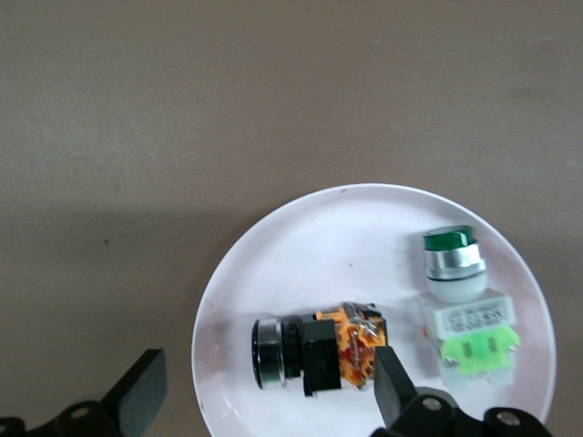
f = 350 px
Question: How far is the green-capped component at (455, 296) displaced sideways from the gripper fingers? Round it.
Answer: right 9 cm

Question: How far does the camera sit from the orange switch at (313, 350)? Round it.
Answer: 17 cm

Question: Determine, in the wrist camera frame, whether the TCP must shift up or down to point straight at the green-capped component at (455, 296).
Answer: up

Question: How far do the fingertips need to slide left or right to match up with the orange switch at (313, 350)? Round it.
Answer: right 2 cm

